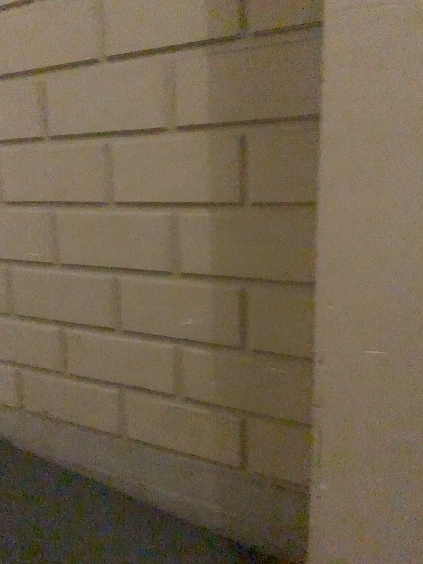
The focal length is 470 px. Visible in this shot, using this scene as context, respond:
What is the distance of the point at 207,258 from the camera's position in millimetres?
1841

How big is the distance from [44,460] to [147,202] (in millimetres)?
1453

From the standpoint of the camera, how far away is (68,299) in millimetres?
2229

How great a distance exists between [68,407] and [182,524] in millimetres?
799

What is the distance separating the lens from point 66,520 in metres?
2.01

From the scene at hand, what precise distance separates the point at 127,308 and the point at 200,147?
771 millimetres

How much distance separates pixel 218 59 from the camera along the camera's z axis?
5.48 ft

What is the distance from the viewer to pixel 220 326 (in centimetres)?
187

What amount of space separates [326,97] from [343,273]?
0.47 m

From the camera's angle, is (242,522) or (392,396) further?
(242,522)

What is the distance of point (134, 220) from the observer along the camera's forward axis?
6.46 ft

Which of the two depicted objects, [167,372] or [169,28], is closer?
[169,28]

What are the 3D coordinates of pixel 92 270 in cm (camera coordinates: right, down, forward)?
(-54, -2, 213)

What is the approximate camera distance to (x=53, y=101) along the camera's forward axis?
2.06 metres

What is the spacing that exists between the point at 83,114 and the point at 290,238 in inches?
41.0

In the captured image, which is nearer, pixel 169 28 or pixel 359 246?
pixel 359 246

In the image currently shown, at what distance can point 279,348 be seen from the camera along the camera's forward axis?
1766mm

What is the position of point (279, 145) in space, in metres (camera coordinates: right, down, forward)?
(0.24, -0.45, 1.63)

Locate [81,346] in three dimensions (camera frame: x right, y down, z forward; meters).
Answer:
(-0.62, 0.34, 2.24)

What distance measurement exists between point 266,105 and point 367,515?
52.9 inches

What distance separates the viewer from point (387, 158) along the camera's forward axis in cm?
117

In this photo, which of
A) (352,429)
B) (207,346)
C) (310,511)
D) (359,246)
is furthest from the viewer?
(207,346)

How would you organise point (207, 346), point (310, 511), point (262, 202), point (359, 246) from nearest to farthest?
1. point (359, 246)
2. point (310, 511)
3. point (262, 202)
4. point (207, 346)
